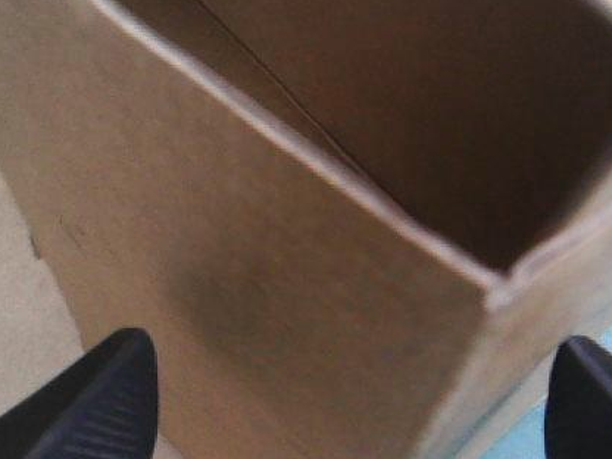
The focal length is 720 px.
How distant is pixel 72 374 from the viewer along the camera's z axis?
0.103 m

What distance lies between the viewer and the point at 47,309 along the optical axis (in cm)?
25.4

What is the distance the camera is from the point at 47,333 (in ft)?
0.822

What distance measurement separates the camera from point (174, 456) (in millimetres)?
234

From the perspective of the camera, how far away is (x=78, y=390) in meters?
0.098

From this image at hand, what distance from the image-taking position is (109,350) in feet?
0.362

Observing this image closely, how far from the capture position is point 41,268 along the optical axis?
26.0 centimetres

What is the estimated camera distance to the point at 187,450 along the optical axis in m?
0.225

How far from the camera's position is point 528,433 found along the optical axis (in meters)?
0.235
